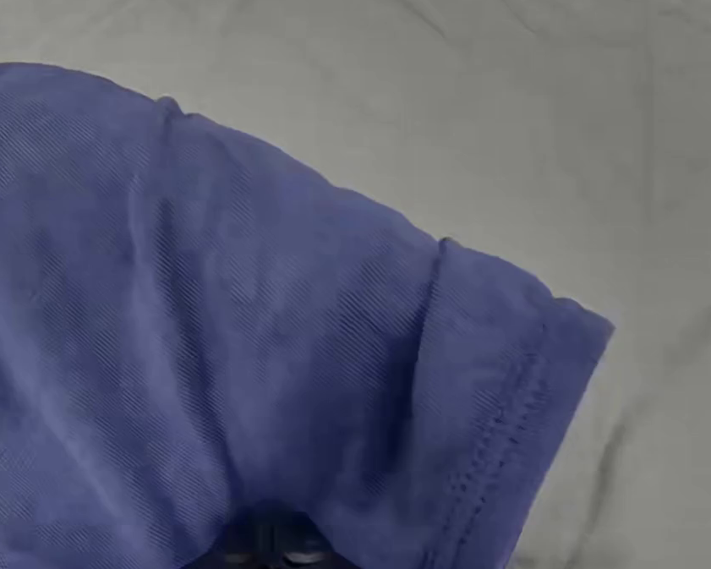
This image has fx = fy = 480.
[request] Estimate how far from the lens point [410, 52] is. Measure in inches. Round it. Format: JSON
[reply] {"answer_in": 6}
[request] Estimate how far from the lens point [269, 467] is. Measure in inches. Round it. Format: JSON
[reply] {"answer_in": 6}
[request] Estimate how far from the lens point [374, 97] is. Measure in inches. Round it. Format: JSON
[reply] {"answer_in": 6}
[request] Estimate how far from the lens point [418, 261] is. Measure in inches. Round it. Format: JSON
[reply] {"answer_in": 6}
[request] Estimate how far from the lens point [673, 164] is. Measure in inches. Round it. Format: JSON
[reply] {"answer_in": 6}
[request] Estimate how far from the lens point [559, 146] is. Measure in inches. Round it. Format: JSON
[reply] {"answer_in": 6}
